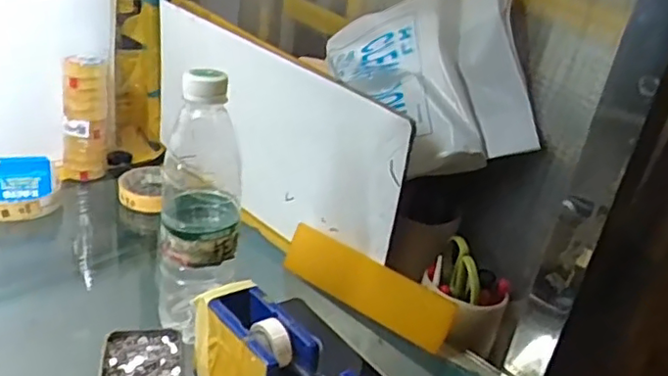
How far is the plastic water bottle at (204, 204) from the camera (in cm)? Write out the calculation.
Endpoints: (205, 68), (191, 342)
Real span ≈ 22.2 cm
Span in pixels = sqrt((205 - 191)^2 + (342 - 68)^2) = 274 px
Focal length ≈ 620 px
Depth = focal length * real span / span in pixels = 620 * 22.2 / 274 = 50.2 cm
